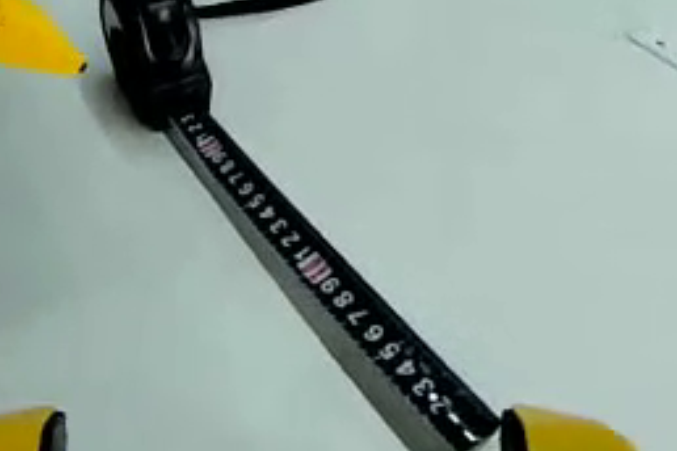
Prompt: relative to the camera, is the numbered blade farther or closer than the tape measure?
Response: closer

Prompt: Picture-wise, does getting the numbered blade to the tape measure require moving it down or up?
Response: up

Prompt: in this photo, which way does the tape measure have to slide to end up at the numbered blade: right or left?
Response: right

